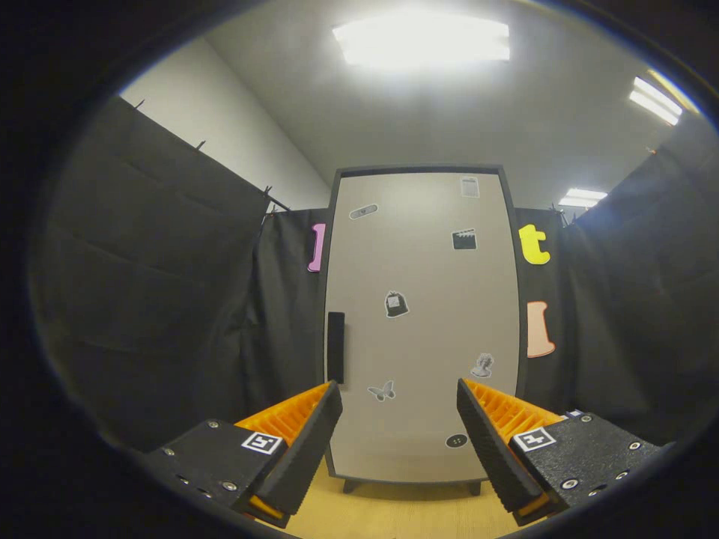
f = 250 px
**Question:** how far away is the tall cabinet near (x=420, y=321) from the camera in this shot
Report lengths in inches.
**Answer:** 14.8 inches

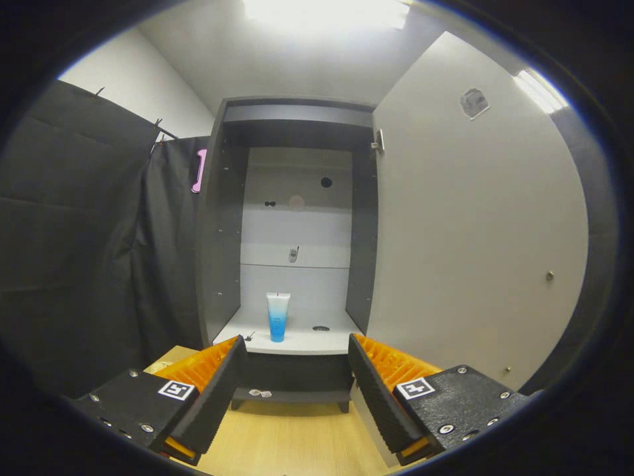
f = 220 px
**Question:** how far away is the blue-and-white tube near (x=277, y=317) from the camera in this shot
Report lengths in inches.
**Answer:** 16.7 inches

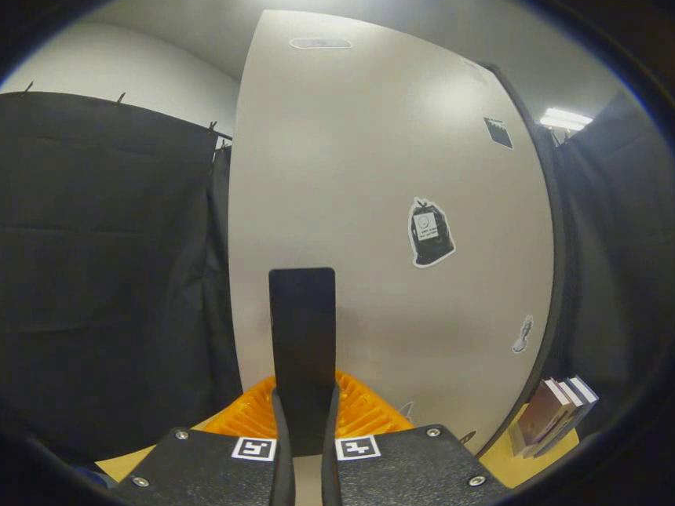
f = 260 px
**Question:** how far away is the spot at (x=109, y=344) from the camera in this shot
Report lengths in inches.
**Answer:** 21.8 inches

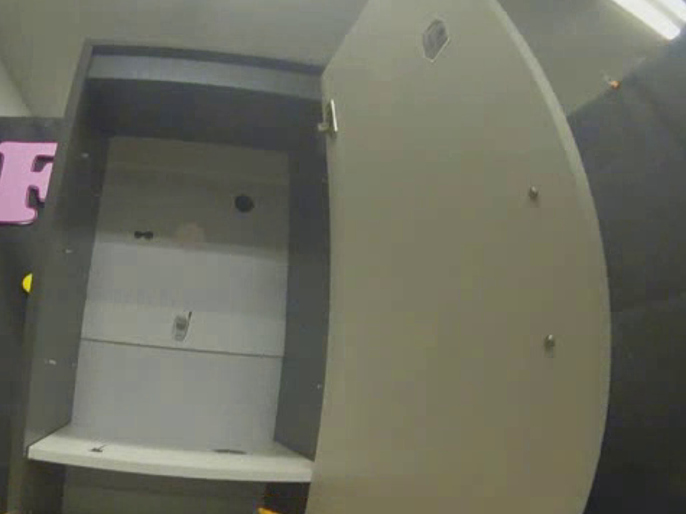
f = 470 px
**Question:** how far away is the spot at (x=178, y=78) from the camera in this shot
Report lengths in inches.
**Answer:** 23.9 inches

